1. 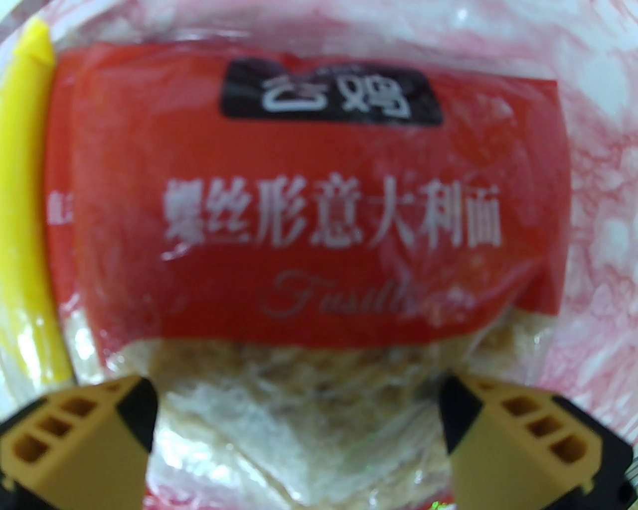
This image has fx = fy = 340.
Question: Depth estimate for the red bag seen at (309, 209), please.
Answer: 6.7 cm.

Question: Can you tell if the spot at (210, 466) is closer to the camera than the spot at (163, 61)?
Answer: No.

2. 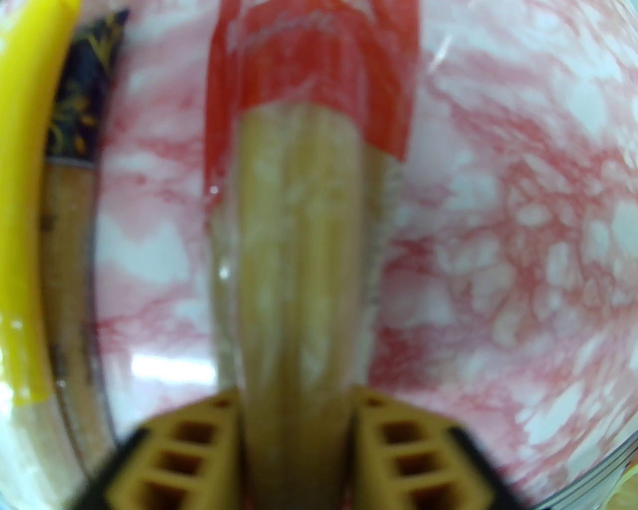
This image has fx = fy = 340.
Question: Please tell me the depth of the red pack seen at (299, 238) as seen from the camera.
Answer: 6.5 cm.

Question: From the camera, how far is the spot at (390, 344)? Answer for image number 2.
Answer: 12.1 cm.

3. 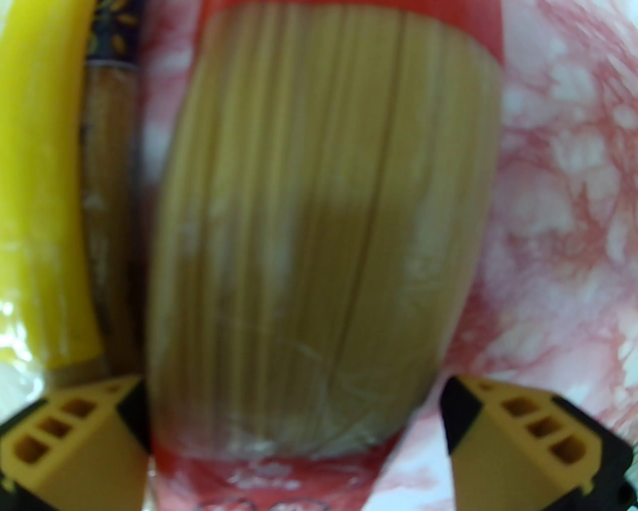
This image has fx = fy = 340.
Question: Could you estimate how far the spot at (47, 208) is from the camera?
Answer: 6.4 cm.

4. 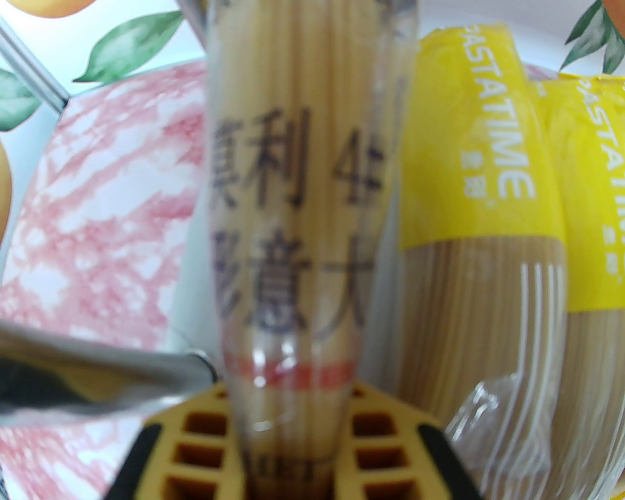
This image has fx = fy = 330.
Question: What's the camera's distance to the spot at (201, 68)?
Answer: 31.9 cm.

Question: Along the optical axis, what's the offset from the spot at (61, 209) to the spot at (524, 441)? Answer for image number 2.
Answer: 2.9 cm.

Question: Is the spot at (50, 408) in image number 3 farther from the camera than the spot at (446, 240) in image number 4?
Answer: No.

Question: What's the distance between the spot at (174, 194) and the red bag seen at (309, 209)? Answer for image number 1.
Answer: 3.1 cm.

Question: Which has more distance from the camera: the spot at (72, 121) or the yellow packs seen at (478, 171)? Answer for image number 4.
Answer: The spot at (72, 121).

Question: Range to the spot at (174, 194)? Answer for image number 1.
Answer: 7.2 cm.

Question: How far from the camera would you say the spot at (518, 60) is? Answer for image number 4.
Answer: 12.2 cm.

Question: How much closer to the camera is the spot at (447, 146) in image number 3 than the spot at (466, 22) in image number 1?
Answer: 3.8 cm.

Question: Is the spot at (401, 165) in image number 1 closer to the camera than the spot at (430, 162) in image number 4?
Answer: Yes.

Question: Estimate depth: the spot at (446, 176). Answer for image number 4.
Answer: 11.6 cm.

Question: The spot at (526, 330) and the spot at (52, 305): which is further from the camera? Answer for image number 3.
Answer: The spot at (526, 330).

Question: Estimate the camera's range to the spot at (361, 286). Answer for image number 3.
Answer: 6.5 cm.

